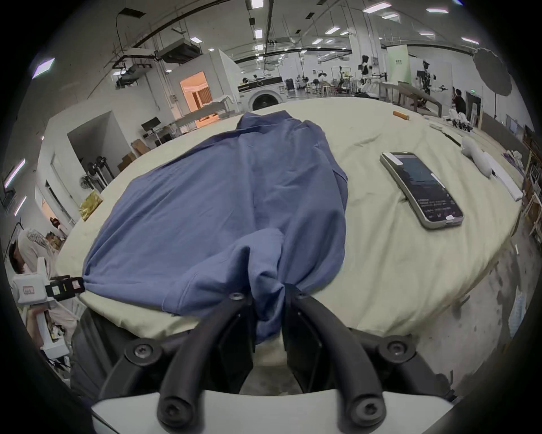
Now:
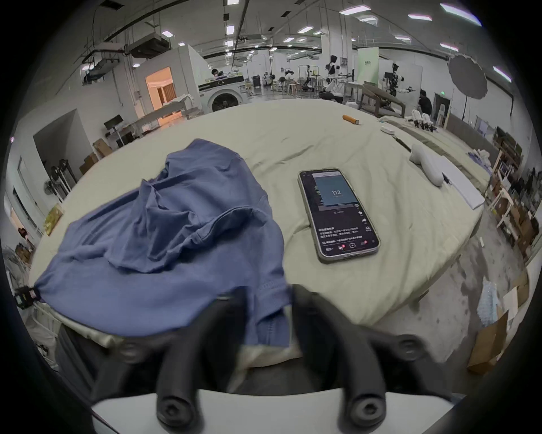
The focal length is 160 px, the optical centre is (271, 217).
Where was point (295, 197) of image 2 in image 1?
[385, 174]
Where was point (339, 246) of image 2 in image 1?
[437, 214]
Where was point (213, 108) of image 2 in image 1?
[254, 109]
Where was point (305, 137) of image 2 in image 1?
[369, 127]
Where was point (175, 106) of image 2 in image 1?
[215, 107]
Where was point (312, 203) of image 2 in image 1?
[404, 178]
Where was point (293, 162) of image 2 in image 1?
[370, 146]
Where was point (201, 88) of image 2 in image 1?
[240, 89]
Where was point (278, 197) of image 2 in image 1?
[369, 172]
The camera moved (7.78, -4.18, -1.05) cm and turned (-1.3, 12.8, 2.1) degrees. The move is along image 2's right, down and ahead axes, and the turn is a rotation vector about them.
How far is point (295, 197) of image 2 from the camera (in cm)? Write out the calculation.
In image 1: (385, 174)
Lens distortion: too large to triangulate
Depth ~ 22.0 cm
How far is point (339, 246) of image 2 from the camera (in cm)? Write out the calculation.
In image 1: (437, 214)
Lens distortion: too large to triangulate
Depth ~ 15.6 cm
